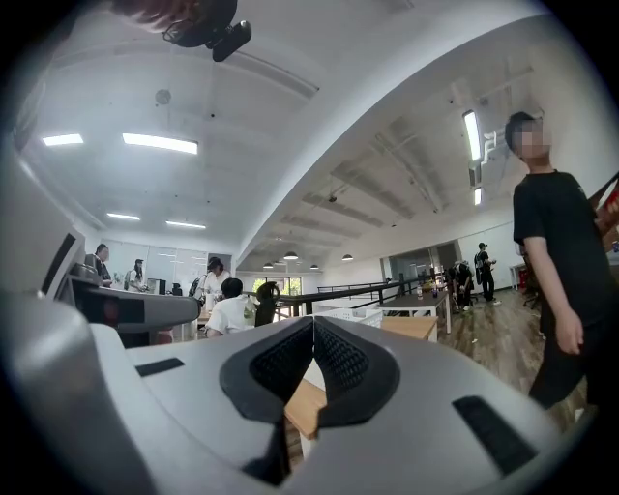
What depth would a depth sensor at the camera report for the surface at x=282, y=247, in m? Roughly is fine. 7.4
I want to know how far the surface at x=441, y=278 is from the camera. Answer in m. Roughly is fine. 4.7
Depth of the surface at x=419, y=131 from the viewer, in m? Roughly is fine. 1.9
Does the surface at x=270, y=198 sit beyond the 1 meter mark from the camera? Yes
hey which is further back, the surface at x=252, y=258 or the surface at x=440, y=260 surface at x=252, y=258
Could you estimate how far the surface at x=338, y=149 is from the camera, in m? Roughly is fine. 1.1
